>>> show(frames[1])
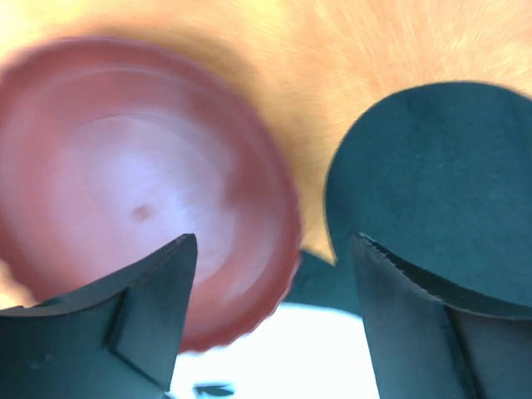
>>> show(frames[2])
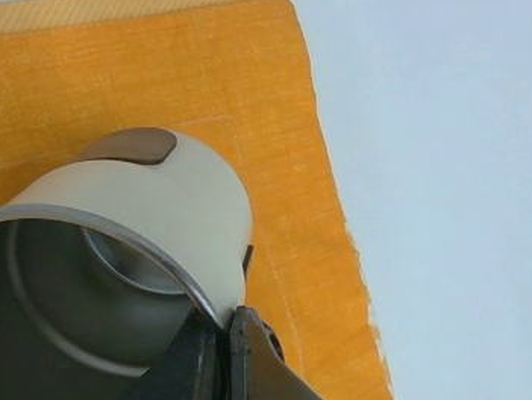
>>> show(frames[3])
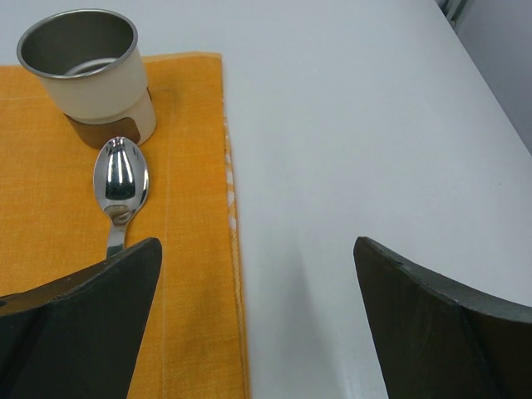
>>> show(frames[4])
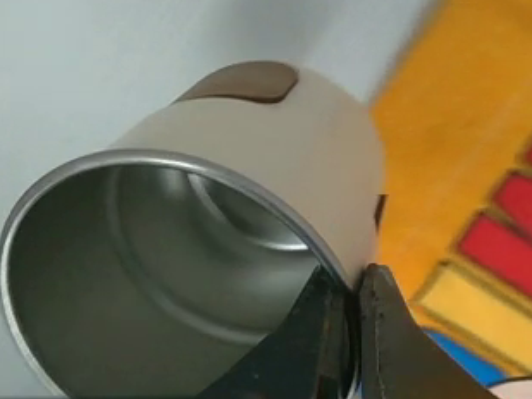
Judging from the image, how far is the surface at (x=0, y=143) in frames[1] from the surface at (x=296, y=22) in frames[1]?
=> about 177 millimetres
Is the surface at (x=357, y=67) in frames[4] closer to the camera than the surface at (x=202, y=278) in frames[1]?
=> no
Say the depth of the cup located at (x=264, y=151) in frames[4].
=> about 133 millimetres
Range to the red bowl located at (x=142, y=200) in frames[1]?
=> about 185 millimetres
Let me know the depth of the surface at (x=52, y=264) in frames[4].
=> about 156 millimetres
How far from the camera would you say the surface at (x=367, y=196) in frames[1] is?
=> about 170 millimetres
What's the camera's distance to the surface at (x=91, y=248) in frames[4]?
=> about 168 millimetres
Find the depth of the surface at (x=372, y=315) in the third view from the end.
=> about 290 millimetres
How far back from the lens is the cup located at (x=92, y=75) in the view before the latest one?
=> about 208 millimetres
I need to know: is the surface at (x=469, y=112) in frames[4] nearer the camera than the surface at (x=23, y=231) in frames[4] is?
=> no
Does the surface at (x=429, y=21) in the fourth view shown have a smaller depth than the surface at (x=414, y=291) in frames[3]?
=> no
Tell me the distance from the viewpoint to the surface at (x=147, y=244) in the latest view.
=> about 181 millimetres
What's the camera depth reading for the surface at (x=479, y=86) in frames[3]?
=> about 346 millimetres
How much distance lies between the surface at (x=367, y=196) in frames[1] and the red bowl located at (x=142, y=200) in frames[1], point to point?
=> about 125 millimetres
